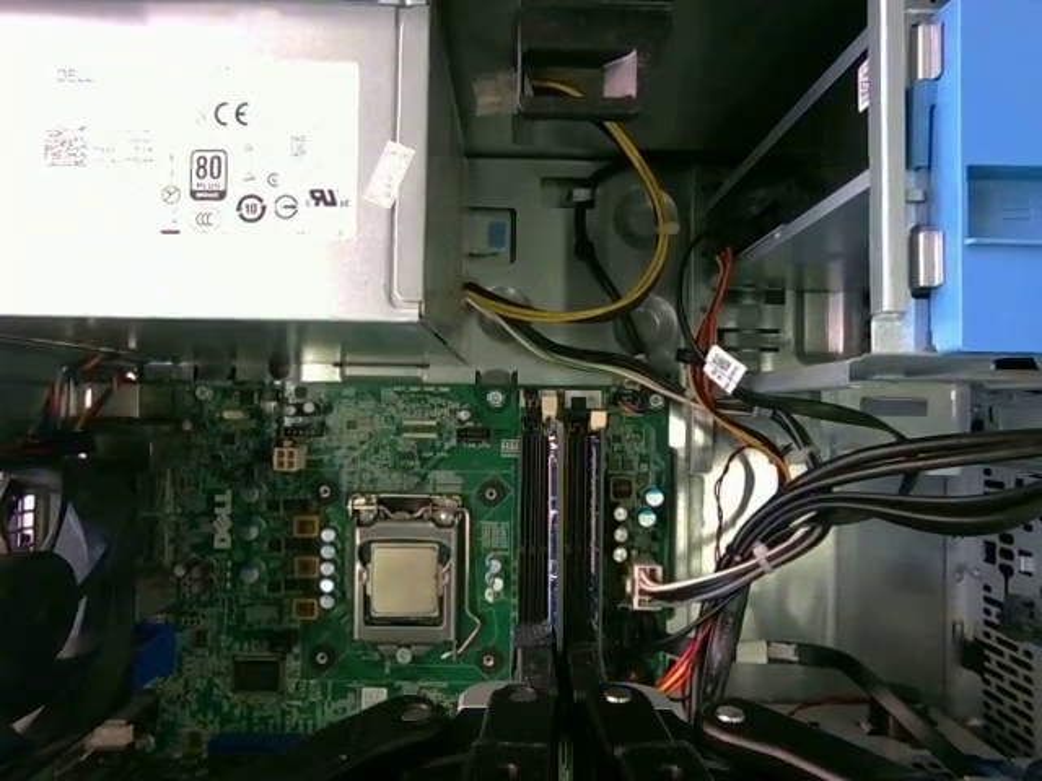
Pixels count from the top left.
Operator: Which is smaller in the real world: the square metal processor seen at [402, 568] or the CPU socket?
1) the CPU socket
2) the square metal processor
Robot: 2)
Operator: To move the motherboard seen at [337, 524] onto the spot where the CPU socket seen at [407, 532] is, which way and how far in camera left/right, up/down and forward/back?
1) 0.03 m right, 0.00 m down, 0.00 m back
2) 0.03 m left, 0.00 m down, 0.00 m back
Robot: 1)
